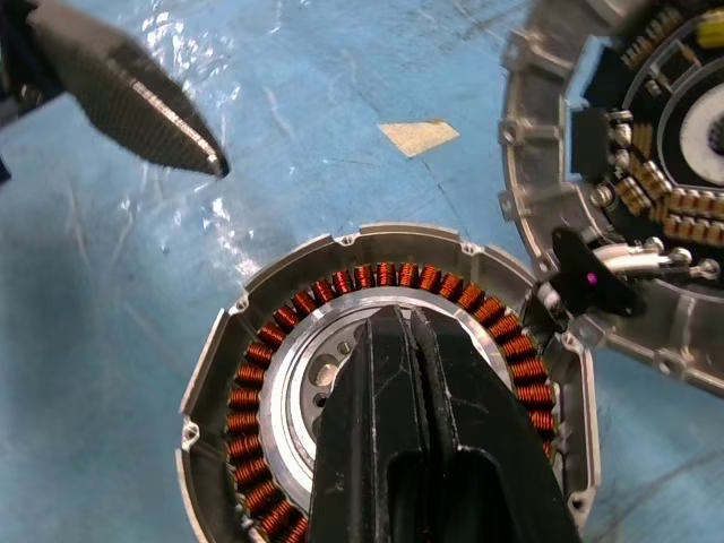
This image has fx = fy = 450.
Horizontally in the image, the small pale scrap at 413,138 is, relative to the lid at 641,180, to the left.
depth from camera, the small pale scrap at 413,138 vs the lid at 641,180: farther
